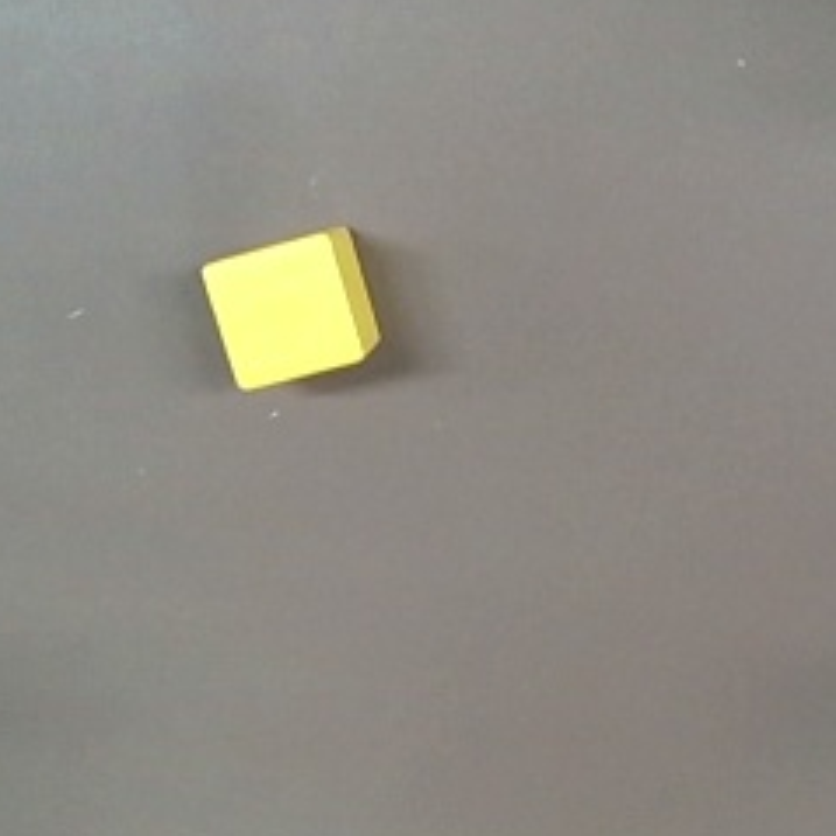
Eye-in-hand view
Does the yellow block @ (x=288, y=299) have a width larger than 10 centimetres?
A. No
B. Yes
=> A. No
In this wrist photo, which way must the yellow block @ (x=288, y=299) be shifted sideways to sit at the horizontal centre?
A. left
B. right
=> B. right
